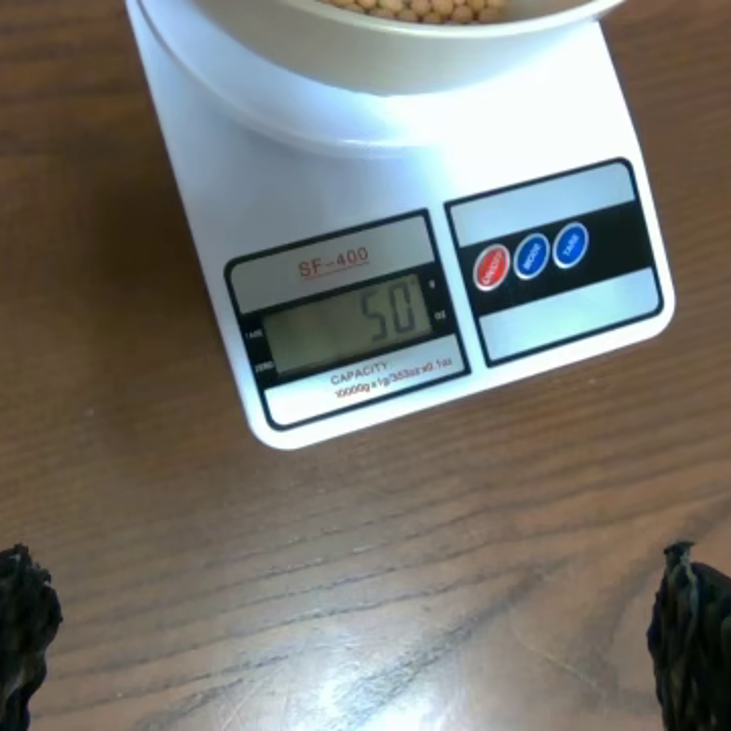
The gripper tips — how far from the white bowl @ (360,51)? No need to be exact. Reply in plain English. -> approx 4in
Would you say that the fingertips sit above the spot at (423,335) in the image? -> No.
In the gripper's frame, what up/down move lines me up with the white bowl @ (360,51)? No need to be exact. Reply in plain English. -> Go 3in up.
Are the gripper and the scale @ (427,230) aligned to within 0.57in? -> No
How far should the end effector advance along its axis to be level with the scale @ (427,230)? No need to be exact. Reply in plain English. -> 5in or so.
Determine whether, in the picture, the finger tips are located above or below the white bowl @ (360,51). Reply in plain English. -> The finger tips appear below the white bowl @ (360,51) in the picture.
